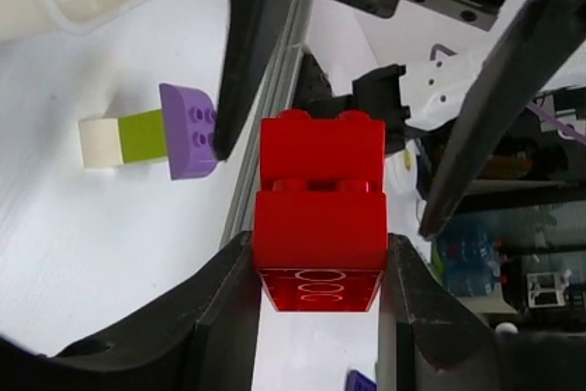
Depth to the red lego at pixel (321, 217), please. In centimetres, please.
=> 13.1 centimetres
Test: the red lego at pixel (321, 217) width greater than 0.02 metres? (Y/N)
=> Y
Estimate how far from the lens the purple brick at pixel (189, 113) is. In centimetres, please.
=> 35.3 centimetres
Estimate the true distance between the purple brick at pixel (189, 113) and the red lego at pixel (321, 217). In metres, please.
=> 0.245 metres
